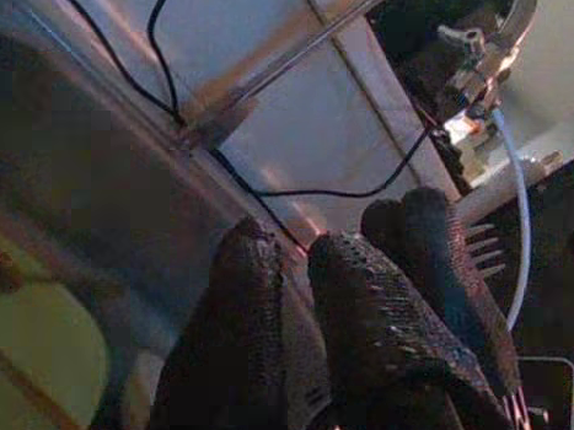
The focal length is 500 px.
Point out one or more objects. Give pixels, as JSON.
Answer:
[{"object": "tines", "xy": [484, 250]}]

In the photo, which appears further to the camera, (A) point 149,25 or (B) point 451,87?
(A) point 149,25

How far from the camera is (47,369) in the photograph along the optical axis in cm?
39.7

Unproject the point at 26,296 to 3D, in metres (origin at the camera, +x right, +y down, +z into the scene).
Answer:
(-0.232, 0.073, 0.422)

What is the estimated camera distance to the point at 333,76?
59.3cm

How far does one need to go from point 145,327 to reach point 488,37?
1.467 feet

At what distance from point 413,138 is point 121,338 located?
42.3 cm

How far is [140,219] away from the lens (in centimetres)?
51.6

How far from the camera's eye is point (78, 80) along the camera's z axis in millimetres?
407

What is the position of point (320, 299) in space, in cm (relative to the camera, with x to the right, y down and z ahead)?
(0.5, 1.4, 8.1)

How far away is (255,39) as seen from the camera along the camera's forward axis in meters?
0.525

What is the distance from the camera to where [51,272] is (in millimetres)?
469

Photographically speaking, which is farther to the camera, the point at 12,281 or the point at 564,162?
the point at 564,162

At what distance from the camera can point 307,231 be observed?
2.336 feet

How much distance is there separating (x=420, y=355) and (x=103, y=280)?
0.510 m

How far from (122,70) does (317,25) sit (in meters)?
0.210

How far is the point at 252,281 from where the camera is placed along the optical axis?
79 millimetres

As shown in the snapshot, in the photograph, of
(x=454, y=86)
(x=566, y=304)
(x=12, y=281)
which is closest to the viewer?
(x=454, y=86)
